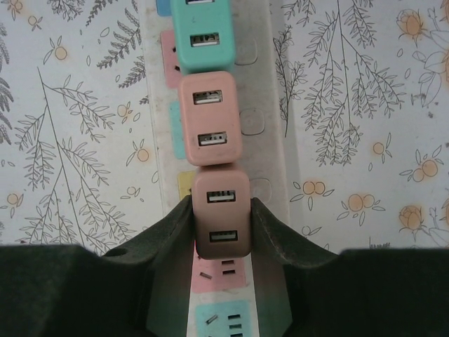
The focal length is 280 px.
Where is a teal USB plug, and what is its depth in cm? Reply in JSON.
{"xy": [201, 21], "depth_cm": 11.8}
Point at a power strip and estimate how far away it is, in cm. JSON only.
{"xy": [262, 161], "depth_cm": 16.8}
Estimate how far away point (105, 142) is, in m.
0.193
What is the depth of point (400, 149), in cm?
20.1
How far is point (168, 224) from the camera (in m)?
0.102
